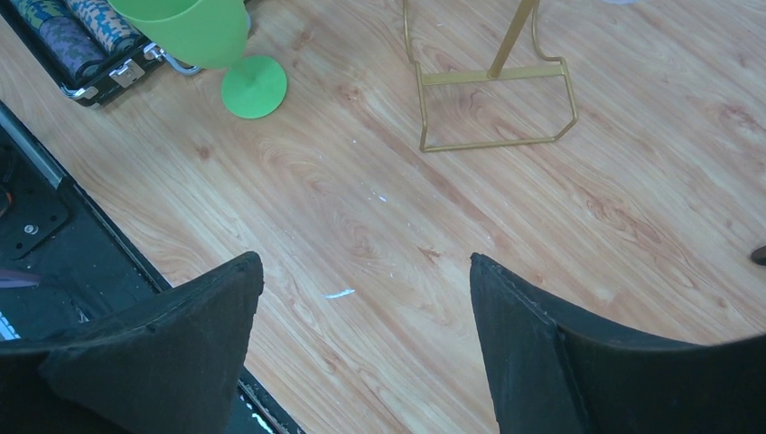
Please estimate how far the gold rack post @ (499,72) lies ahead of the gripper tips along its pointing axis.
Answer: 0.264 metres
I need to line up with the gold rack post @ (499,72). How far sideways?
Answer: 0.121 metres right
